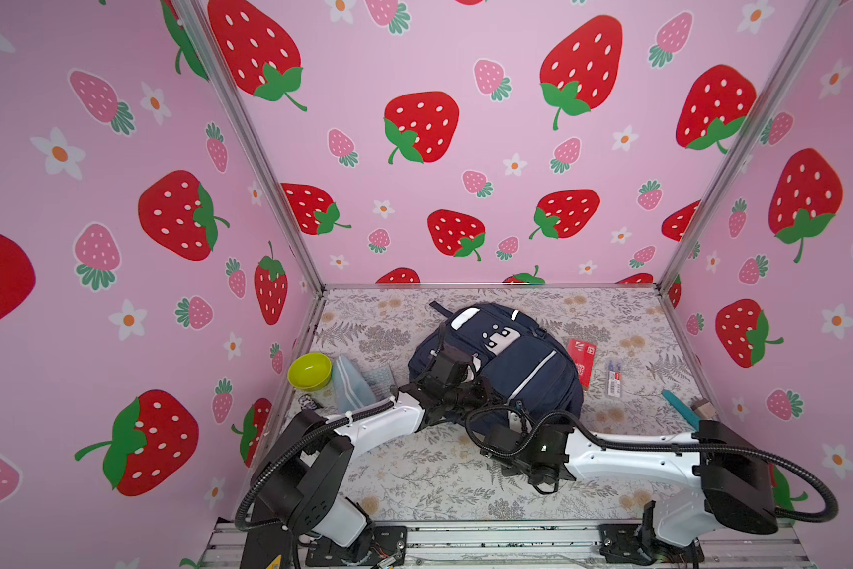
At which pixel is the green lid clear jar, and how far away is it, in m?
(318, 372), 0.978 m
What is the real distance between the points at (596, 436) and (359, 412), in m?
0.354
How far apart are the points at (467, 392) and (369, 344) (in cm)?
45.7
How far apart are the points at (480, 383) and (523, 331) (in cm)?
32.5
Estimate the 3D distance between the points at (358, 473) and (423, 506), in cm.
17.4
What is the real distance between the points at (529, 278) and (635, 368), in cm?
45.2
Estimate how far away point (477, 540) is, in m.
0.775
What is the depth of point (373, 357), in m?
1.062
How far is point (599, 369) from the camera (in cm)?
103.7
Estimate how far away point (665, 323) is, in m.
1.154
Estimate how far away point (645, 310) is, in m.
1.186
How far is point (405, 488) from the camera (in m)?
0.832
